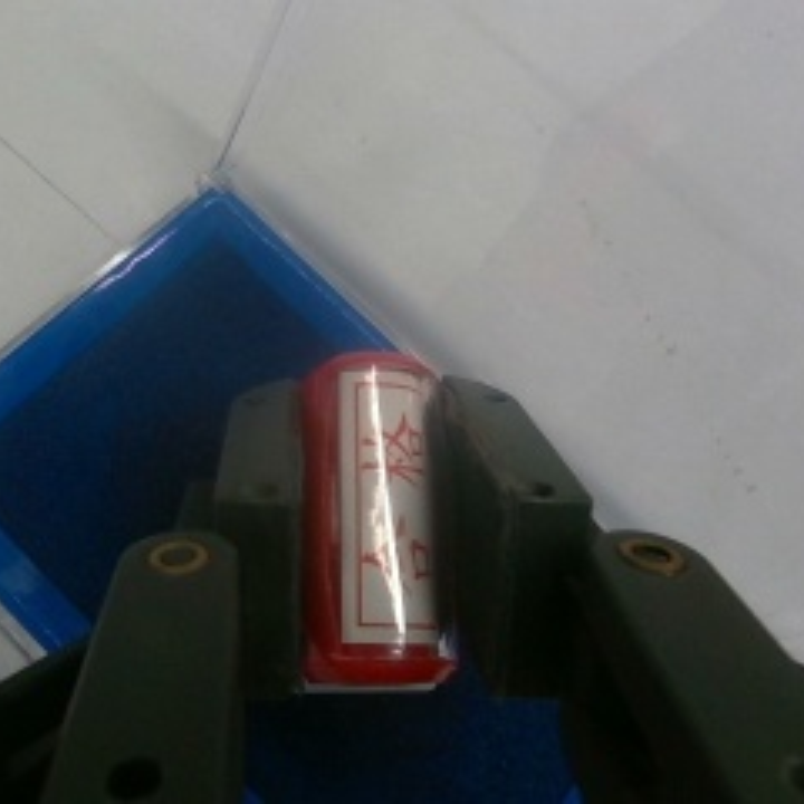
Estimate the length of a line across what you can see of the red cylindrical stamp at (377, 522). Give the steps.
True size ≈ 4.0 cm
Endpoints: (375, 353), (380, 688)
Apparent size = sqrt((380 - 375)^2 + (688 - 353)^2) = 335 px
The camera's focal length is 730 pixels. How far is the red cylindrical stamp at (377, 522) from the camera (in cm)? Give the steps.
Depth = focal length * true size / apparent size = 730 * 4.0 / 335 = 8.7 cm
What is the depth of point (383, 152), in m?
0.174
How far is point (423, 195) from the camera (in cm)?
17.3
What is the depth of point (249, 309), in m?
0.142
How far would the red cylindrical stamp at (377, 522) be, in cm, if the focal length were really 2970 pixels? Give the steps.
Depth = focal length * true size / apparent size = 2970 * 4.0 / 335 = 35.5 cm
